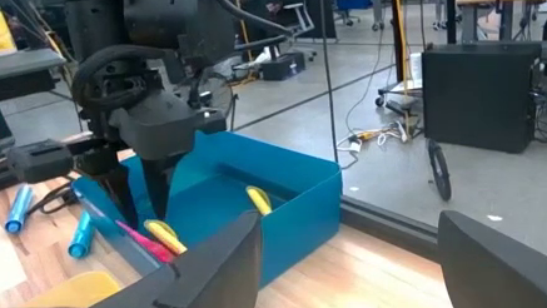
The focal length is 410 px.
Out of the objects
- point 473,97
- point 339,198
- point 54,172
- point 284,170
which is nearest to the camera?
point 54,172

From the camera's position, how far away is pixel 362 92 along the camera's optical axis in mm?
3768

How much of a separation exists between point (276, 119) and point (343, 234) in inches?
125.41

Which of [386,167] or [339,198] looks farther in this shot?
[386,167]

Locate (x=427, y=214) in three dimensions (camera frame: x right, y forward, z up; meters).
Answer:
(0.736, 1.870, -0.290)

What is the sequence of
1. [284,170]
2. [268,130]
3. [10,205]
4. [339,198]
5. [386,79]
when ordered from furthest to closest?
[386,79] > [268,130] > [10,205] > [284,170] > [339,198]

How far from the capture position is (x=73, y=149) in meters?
0.35

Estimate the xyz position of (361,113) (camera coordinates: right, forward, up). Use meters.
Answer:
(0.723, 3.282, 0.332)

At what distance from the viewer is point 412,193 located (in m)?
2.05

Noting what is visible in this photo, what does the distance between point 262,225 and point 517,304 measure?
0.26 metres

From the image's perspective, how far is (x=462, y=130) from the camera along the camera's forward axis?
2345mm

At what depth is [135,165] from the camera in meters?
0.51

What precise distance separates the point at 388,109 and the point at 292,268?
9.896ft

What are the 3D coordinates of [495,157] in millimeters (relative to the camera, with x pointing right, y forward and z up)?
(1275, 2214, -18)

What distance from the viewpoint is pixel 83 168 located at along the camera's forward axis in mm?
347

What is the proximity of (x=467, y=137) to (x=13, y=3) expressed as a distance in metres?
2.23

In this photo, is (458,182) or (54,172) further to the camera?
(458,182)

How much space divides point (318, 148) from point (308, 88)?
159.9cm

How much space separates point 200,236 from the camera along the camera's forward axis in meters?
0.45

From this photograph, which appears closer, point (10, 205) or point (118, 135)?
point (118, 135)

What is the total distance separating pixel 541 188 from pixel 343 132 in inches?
55.34

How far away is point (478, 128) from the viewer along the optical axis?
7.427ft

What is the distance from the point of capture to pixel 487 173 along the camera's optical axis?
2.08 m
